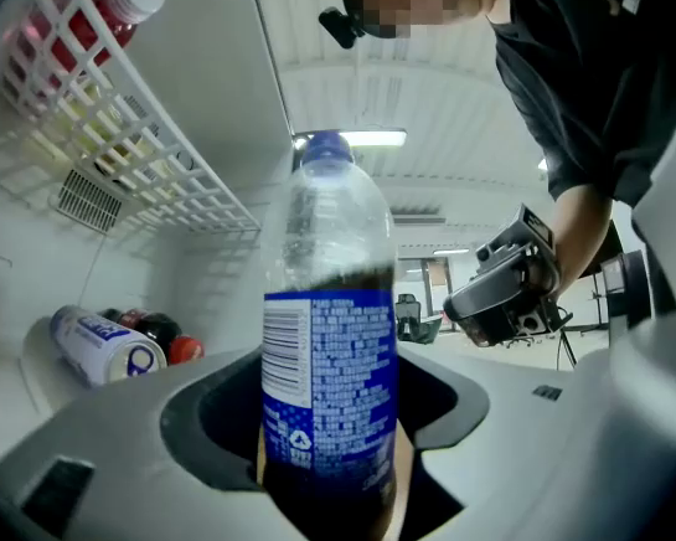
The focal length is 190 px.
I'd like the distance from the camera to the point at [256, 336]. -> About 0.244m.
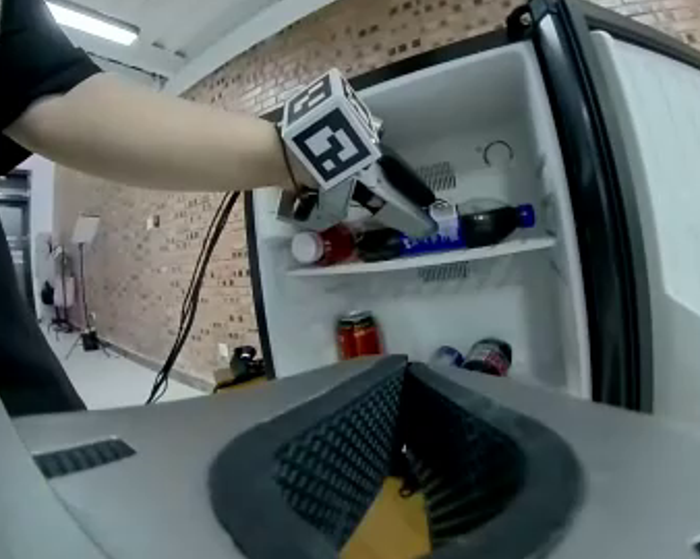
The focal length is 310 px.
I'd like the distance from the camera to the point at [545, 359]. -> About 0.500m.
